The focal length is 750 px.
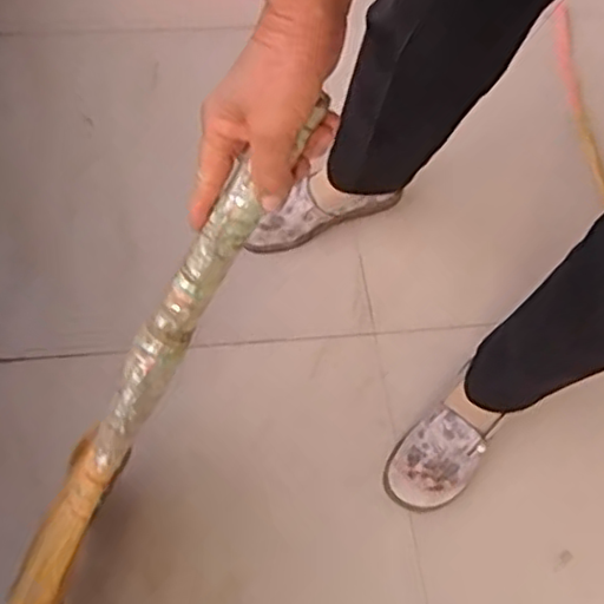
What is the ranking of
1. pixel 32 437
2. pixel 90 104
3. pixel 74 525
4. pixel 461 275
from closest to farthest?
pixel 74 525 < pixel 32 437 < pixel 461 275 < pixel 90 104

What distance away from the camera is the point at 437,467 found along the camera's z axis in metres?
0.911

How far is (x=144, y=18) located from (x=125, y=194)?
35.7 cm

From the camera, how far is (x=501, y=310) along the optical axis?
1.053 meters

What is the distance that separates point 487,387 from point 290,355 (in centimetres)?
26.5

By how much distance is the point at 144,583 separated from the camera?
32.78 inches

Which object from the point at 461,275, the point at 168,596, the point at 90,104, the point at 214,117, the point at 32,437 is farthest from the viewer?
the point at 90,104

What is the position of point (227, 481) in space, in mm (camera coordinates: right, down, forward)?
(-93, 224, 915)

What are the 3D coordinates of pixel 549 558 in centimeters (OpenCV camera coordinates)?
(29.9, 31.2, 90.5)

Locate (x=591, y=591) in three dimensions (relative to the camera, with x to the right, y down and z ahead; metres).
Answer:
(0.346, 0.347, 0.894)

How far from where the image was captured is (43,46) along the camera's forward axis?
1239 millimetres

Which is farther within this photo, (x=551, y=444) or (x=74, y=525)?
(x=551, y=444)

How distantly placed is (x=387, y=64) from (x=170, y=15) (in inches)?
26.88

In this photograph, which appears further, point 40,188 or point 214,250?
point 40,188

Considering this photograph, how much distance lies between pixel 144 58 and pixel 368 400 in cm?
68.0

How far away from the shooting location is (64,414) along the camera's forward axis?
3.065ft

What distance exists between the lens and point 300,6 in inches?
16.94

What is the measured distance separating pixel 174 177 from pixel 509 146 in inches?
19.46

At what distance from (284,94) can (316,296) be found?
0.617 metres

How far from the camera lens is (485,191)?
112.0 cm

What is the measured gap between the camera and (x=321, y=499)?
91.8 cm

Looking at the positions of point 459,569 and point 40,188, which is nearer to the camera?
point 459,569

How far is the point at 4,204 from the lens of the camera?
1.102 meters
